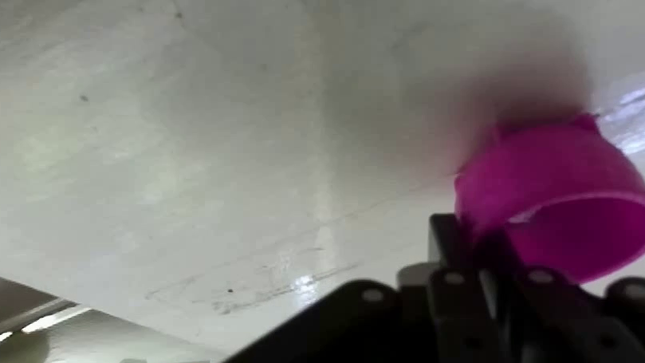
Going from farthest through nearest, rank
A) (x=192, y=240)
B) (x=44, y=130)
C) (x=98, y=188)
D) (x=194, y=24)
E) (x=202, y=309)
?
(x=202, y=309) → (x=192, y=240) → (x=98, y=188) → (x=44, y=130) → (x=194, y=24)

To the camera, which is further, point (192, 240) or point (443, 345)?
point (192, 240)

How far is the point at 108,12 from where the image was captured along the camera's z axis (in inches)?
4.73

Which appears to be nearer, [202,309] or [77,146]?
[77,146]

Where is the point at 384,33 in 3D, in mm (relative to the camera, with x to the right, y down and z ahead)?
(14, -33, 130)

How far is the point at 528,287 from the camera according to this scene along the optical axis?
0.12 m

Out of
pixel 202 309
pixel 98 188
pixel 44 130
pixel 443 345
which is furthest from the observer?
pixel 202 309

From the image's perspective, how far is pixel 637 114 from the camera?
166 mm

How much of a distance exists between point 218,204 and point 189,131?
3.7 cm

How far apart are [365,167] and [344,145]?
0.045 ft

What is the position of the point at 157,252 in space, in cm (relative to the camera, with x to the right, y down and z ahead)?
(-5.7, 2.5, 20.9)

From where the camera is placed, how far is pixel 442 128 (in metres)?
0.16

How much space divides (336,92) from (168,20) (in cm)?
4.3

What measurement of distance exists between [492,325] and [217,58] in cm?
8.1

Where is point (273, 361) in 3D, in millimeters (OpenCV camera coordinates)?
(-8, 30, 100)

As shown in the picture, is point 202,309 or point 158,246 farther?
point 202,309

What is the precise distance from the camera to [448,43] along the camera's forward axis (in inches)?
5.31

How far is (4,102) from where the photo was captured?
0.14 metres

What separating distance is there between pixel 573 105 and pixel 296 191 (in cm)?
8.5

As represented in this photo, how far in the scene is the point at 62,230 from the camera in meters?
0.19

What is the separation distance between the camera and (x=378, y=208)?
0.20 m

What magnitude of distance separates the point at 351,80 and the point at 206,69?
0.03 meters

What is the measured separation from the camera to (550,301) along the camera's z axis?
114mm
